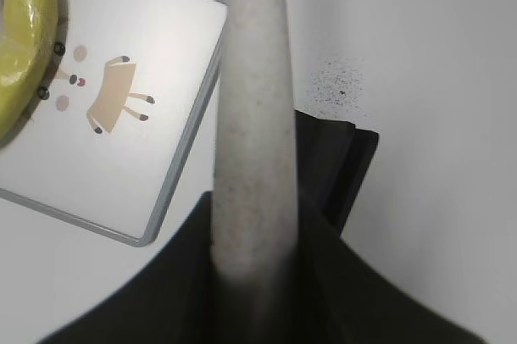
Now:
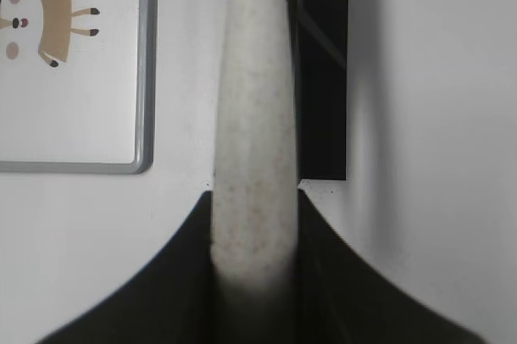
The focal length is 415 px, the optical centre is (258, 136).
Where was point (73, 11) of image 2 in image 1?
[131, 92]
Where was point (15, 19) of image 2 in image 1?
[74, 76]
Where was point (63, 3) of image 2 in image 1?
[124, 81]
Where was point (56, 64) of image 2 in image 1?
[100, 131]
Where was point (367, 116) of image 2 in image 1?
hidden
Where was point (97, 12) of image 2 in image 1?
[153, 101]
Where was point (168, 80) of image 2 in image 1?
[193, 179]
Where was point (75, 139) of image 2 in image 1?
[95, 200]
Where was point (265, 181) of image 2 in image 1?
moved
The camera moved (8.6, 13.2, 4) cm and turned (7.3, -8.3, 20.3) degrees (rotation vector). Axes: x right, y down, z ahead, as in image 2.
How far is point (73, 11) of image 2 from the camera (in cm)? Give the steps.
In image 1: (131, 92)
Lens distortion: small
Corrected for the turn = (131, 92) rotated by (-7.3, 8.3, -20.3) degrees = (195, 179)
Disparity in y = 179 − 11 = 168 px
Pixels from centre = 179 − 136 = 43 px
Depth = (focal length × move down − pixels from centre × move ahead) ÷ disparity = (415 × 13.2 − 43 × 4) ÷ 168 = (5478 − 172) ÷ 168 = 5306 ÷ 168 = 31.6 cm
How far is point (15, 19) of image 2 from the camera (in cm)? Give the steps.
In image 1: (74, 76)
Lens distortion: small
Corrected for the turn = (74, 76) rotated by (-7.3, 8.3, -20.3) degrees = (141, 184)
Disparity in y = 184 − 19 = 165 px
Pixels from centre = 184 − 136 = 48 px
Depth = (focal length × move down − pixels from centre × move ahead) ÷ disparity = (415 × 13.2 − 48 × 4) ÷ 165 = (5478 − 192) ÷ 165 = 5286 ÷ 165 = 32.0 cm
